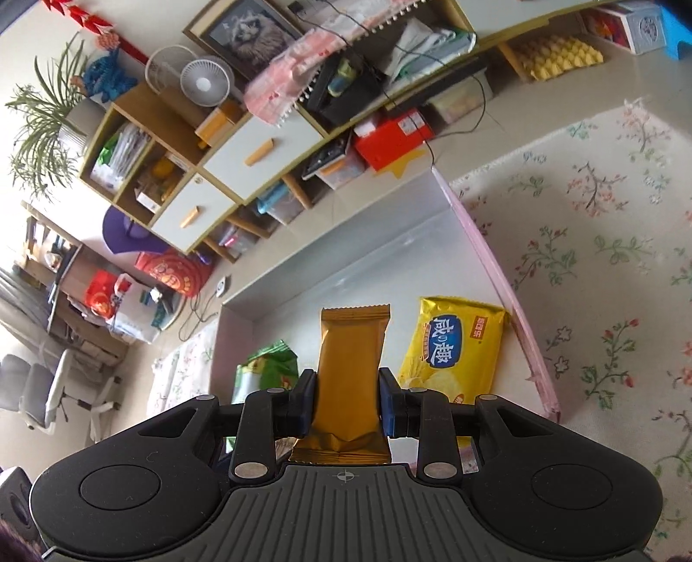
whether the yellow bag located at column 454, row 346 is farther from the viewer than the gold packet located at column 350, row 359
yes
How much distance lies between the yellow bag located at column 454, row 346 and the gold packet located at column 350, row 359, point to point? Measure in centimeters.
around 7.6 cm
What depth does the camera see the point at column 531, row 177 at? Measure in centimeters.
around 21.1 cm
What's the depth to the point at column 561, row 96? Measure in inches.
around 23.8 in
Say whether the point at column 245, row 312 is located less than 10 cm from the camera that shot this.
no
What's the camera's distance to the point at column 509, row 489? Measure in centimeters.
around 4.7 cm
